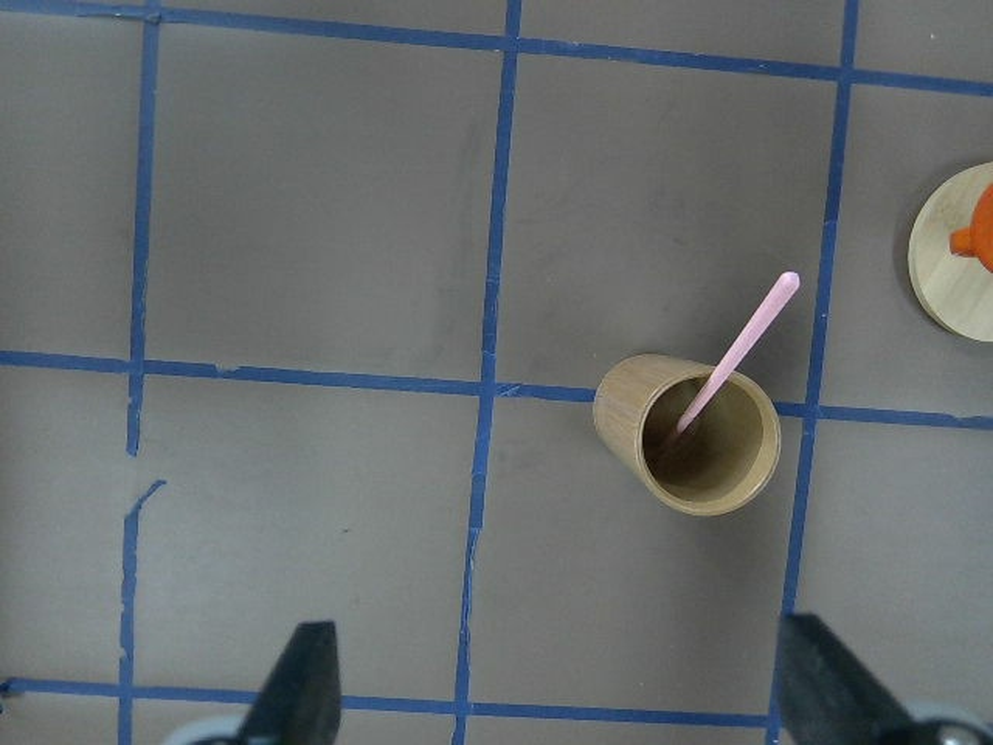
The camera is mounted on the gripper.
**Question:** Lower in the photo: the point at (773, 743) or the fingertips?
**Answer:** the point at (773, 743)

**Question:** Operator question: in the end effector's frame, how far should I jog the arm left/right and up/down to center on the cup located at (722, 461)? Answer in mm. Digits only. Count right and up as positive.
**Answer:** (+126, -30)

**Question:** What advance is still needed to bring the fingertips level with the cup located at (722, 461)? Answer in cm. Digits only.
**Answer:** 28.9

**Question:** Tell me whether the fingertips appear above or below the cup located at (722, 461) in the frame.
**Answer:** below

